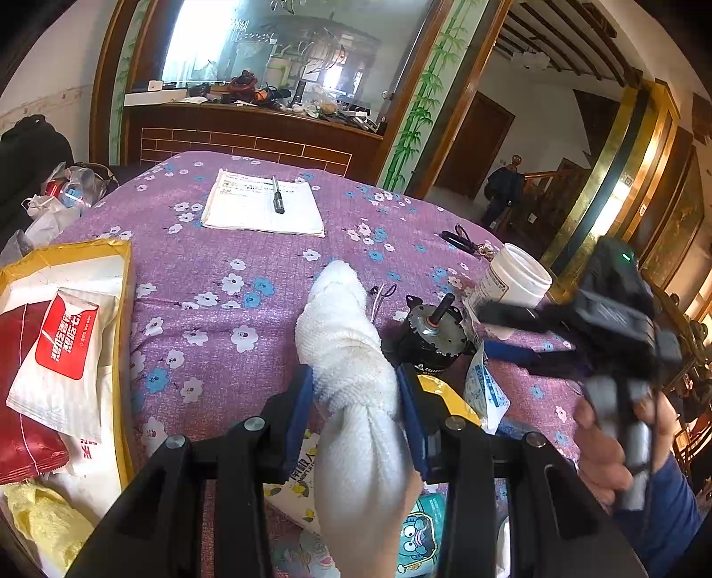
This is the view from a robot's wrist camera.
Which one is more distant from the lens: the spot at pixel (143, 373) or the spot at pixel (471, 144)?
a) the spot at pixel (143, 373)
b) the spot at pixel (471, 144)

b

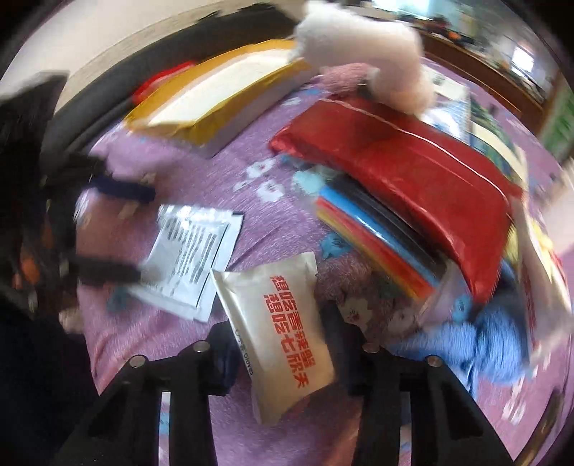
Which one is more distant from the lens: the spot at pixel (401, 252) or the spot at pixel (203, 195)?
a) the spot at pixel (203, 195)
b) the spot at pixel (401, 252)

a

